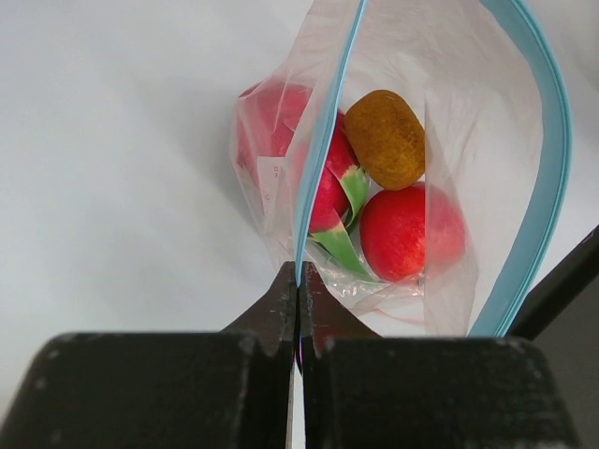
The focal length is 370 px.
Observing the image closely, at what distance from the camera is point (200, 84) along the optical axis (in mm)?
314

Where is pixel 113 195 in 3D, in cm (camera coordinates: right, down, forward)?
(-15.4, -2.2, 30.9)

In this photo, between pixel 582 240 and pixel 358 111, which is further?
pixel 582 240

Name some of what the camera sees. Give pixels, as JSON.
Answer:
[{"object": "red apple", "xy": [407, 229]}]

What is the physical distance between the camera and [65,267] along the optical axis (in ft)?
1.004

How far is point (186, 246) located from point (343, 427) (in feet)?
0.973

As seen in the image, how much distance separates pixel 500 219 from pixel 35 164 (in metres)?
0.403

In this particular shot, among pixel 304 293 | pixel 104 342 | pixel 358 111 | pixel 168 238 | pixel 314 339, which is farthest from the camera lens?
pixel 168 238

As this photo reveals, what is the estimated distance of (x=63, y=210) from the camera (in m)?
0.307

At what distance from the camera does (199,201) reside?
0.313 meters

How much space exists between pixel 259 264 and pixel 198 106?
144mm

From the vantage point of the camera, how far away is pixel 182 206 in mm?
312

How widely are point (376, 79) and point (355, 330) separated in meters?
0.267

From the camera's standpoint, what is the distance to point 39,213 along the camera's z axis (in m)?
0.306

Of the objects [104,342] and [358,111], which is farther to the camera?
[358,111]

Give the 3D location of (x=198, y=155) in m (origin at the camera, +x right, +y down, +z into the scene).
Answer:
(-0.084, -0.057, 0.313)

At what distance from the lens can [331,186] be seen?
0.232 m

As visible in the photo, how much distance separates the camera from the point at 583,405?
315mm
